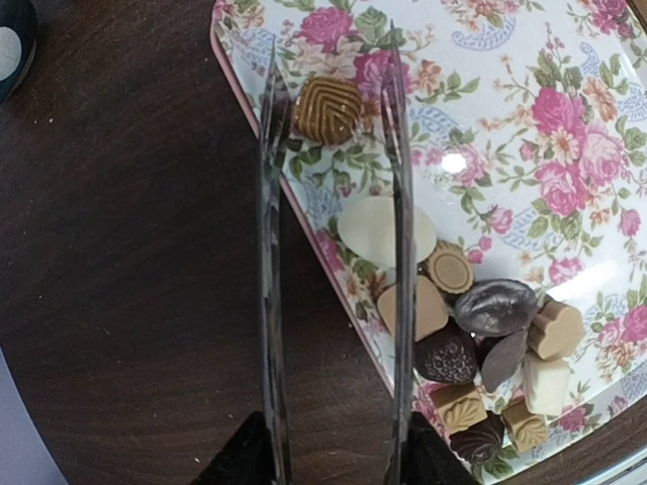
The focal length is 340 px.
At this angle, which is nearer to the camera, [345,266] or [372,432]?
[345,266]

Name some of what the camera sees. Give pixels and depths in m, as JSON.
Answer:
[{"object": "floral tray", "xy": [505, 121], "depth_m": 0.136}]

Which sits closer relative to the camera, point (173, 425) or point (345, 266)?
point (345, 266)

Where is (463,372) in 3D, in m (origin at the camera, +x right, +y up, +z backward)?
(0.057, -0.052, -0.135)

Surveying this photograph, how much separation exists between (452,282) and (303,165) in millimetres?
80

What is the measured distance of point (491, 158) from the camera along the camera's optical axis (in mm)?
138

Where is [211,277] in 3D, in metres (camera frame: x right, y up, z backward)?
(-0.063, -0.013, -0.169)

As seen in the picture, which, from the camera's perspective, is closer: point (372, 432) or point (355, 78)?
point (355, 78)

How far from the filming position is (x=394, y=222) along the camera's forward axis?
132 millimetres

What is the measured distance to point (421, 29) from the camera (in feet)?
0.45

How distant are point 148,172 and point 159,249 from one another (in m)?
0.04

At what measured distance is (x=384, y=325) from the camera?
149 mm

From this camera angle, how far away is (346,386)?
0.17 m

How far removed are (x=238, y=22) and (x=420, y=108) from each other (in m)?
0.10

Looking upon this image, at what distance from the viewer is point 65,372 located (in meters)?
0.20

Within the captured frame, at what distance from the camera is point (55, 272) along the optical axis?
188mm

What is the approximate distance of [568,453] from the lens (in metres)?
0.15

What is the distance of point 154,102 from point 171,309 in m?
0.12
